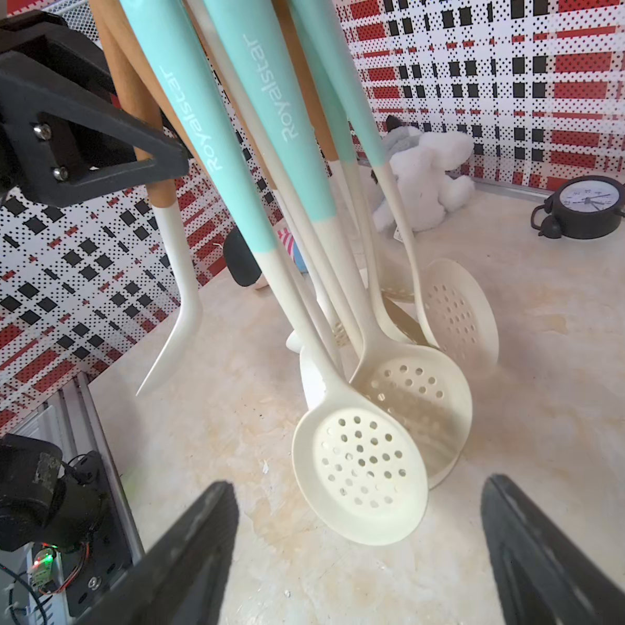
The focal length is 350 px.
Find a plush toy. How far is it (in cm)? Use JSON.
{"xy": [423, 154], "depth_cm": 54.7}
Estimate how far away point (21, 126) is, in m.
0.165
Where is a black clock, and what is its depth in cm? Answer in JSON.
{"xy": [583, 209], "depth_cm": 49.1}
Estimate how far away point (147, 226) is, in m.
0.677
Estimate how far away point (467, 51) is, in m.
0.556
